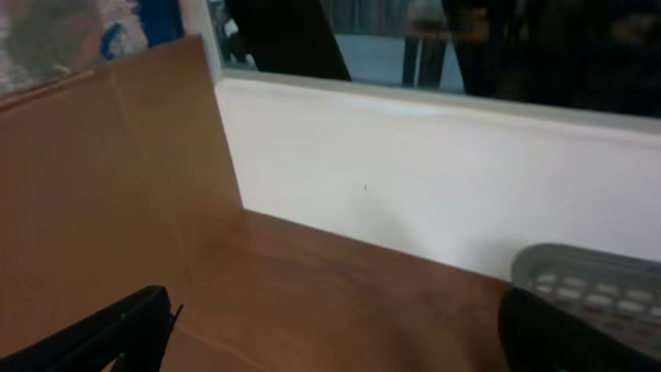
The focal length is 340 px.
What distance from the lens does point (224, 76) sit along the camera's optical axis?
714 mm

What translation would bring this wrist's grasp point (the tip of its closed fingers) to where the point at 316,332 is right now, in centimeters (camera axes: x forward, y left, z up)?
(55.3, 3.1, -24.9)

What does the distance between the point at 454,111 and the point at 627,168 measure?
0.272 metres

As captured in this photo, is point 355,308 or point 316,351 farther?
point 355,308

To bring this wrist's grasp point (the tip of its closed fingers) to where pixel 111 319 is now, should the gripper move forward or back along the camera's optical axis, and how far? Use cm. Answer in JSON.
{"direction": "back", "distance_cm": 2.1}

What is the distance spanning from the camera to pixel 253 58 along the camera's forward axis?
27.66 inches

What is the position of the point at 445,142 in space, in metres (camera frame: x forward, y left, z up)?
(0.590, -0.198, 0.078)

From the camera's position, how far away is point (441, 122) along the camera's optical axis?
573mm

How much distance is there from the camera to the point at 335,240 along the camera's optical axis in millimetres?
840

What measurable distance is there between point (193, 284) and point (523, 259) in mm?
653

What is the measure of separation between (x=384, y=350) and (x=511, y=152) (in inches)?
16.44

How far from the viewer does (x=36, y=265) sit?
1.585 ft

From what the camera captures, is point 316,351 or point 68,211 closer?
point 68,211

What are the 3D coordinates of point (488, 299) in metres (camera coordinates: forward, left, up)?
(0.692, -0.322, -0.234)

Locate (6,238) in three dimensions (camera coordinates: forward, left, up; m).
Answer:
(0.442, 0.435, -0.069)

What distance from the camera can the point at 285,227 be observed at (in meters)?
0.880

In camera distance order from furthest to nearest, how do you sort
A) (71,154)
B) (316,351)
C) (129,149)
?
(316,351), (129,149), (71,154)

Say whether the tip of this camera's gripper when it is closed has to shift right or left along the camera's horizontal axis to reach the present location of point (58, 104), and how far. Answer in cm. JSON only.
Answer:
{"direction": "left", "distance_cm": 38.1}

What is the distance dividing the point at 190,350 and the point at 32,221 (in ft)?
1.123

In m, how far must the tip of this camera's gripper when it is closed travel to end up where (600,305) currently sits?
0.520

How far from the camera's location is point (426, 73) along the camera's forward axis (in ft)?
1.941

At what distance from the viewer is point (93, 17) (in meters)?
0.499

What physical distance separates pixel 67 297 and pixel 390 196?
0.600 m

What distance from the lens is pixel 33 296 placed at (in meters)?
0.492

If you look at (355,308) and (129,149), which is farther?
(355,308)

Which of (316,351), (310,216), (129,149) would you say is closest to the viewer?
(129,149)

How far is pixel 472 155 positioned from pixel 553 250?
0.695 feet
